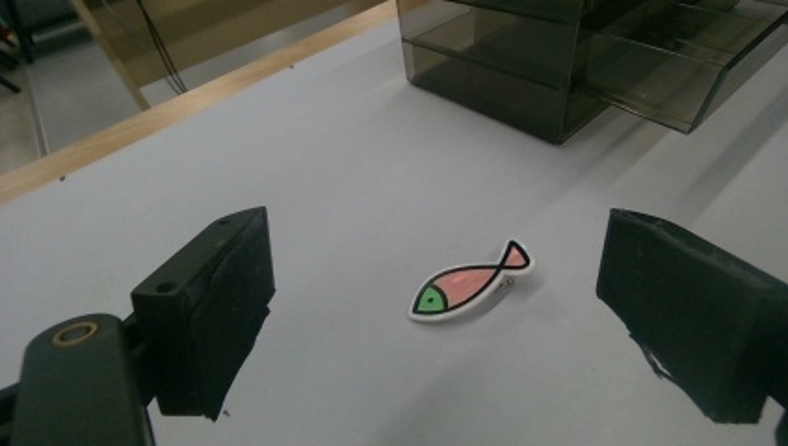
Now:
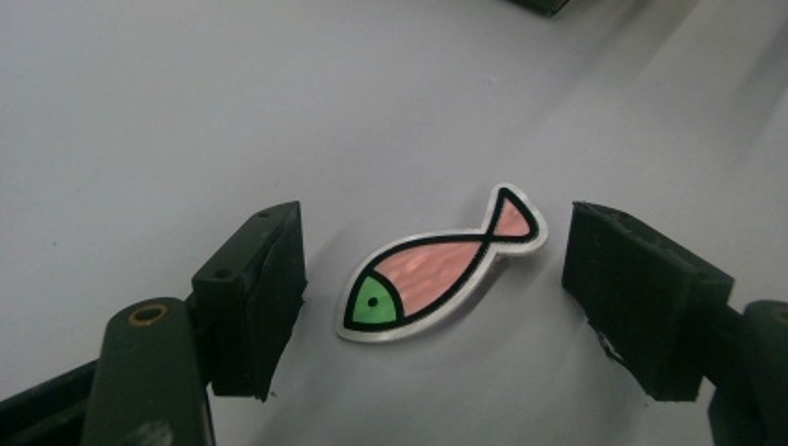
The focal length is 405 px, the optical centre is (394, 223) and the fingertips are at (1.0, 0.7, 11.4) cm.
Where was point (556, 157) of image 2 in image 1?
[552, 229]
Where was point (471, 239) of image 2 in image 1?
[490, 267]
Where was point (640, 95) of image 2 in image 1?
[614, 194]
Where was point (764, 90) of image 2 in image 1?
[703, 193]
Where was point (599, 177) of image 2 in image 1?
[579, 243]
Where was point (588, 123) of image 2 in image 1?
[576, 210]
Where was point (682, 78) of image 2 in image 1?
[646, 185]
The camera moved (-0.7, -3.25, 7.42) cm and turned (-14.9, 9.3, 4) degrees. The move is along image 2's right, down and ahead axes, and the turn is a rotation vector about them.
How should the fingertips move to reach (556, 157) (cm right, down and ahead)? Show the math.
Same point in image 1: (552, 229)
Lens distortion: small
Without the rotation = (552, 229) rotated by (14.9, -9.3, -4) degrees = (480, 115)
Shift in x = 480 - 556 = -76 px
Pixels from centre = 480 - 394 = 86 px
Depth = (focal length * move right - pixels from centre * move ahead) / shift = (405 * (-0.7) - 86 * 7.42) / (-76) = (-283.5 - 638.12) / (-76) = -921.62 / (-76) = 12.1 cm
Right of the camera = (x - centre x) * depth / focal length = (556 - 394) * 12.1 / 405 = 4.8 cm
Down from the camera = (y - centre y) * depth / focal length = (157 - 223) * 12.1 / 405 = -2.0 cm
From the fingertips = (right, down, depth) - fingertips = (4.8, -2.0, 12.1) - (1.0, 0.7, 11.4) = (3.8, -2.7, 0.7) cm
Between the fingers? no
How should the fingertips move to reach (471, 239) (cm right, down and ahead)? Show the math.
Same point in image 1: (490, 267)
Lens distortion: small
Without the rotation = (490, 267) rotated by (14.9, -9.3, -4) degrees = (422, 157)
Shift in y = 157 - 239 = -82 px
Pixels from centre = 157 - 223 = -66 px
Depth = (focal length * move down - pixels from centre * move ahead) / shift = (405 * (-3.25) - (-66) * 7.42) / (-82) = (-1316.25 - (-489.72)) / (-82) = -826.53 / (-82) = 10.1 cm
Right of the camera = (x - centre x) * depth / focal length = (471 - 394) * 10.1 / 405 = 1.9 cm
Down from the camera = (y - centre y) * depth / focal length = (239 - 223) * 10.1 / 405 = 0.4 cm
From the fingertips = (right, down, depth) - fingertips = (1.9, 0.4, 10.1) - (1.0, 0.7, 11.4) = (0.9, -0.3, -1.3) cm
Between the fingers? yes
